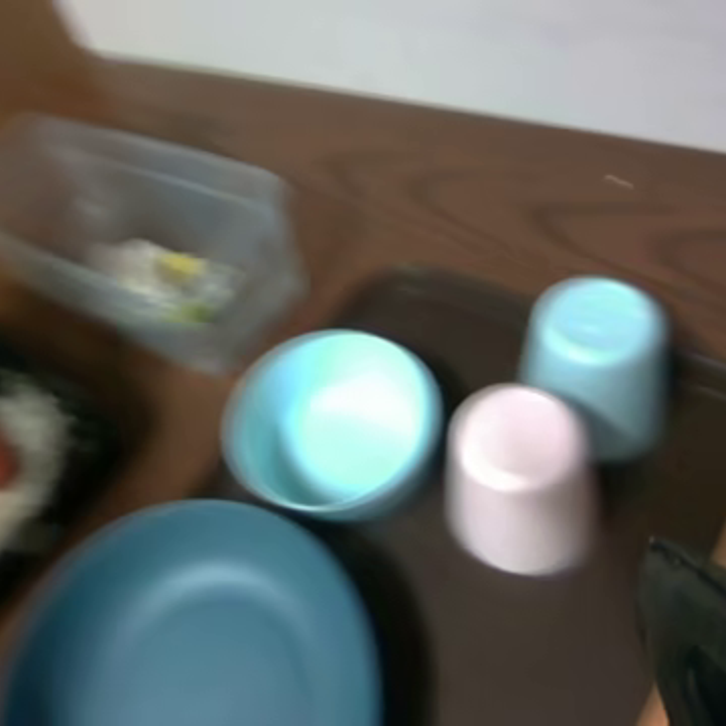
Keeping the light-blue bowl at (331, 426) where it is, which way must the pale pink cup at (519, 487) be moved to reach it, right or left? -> Left
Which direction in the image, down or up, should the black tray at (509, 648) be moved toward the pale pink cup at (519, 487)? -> Up
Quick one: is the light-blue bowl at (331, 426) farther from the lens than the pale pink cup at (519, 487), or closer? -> Farther
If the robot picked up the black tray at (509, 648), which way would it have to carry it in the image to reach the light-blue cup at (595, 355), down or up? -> Up
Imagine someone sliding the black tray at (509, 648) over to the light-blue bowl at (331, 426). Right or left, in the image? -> Left
